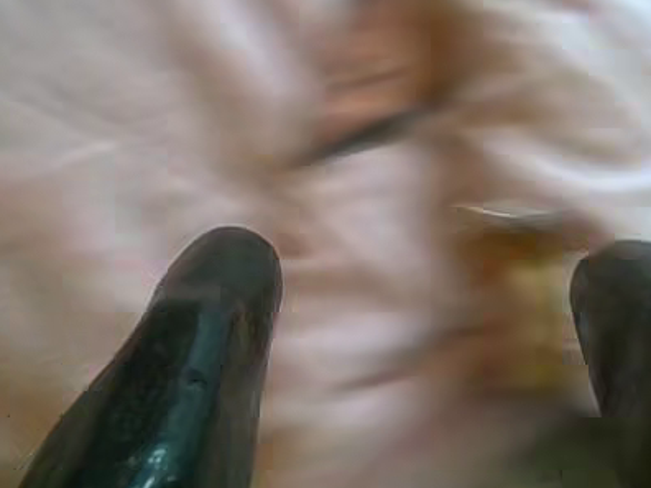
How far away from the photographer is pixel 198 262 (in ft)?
0.295

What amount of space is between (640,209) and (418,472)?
116 millimetres

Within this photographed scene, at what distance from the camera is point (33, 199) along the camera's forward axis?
28.5 cm

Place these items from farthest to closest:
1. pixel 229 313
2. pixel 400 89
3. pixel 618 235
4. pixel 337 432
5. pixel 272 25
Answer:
pixel 272 25 → pixel 400 89 → pixel 337 432 → pixel 618 235 → pixel 229 313

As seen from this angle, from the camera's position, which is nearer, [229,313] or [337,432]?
[229,313]

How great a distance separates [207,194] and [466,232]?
117 mm

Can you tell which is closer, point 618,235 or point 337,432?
point 618,235

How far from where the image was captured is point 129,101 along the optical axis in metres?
0.299

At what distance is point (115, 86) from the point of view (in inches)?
11.83

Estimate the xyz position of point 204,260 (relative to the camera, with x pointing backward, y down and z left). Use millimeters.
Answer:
(-90, 2, 16)

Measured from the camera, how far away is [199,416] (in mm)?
63

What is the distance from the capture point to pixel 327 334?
23.8cm

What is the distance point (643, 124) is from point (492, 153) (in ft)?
0.176

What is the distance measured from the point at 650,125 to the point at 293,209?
0.442ft

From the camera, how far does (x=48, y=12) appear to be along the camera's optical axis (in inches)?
12.27

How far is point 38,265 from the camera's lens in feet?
0.914

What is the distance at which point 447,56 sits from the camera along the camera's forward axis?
0.255 meters

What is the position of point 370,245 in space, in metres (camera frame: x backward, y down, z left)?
(-0.244, 0.001, -0.016)

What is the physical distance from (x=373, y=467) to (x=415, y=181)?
103mm

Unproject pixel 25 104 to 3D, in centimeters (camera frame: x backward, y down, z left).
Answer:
(-29.7, -6.0, 12.9)

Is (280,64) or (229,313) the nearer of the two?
(229,313)

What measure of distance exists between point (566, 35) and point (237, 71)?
143 mm

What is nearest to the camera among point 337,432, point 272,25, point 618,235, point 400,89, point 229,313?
point 229,313
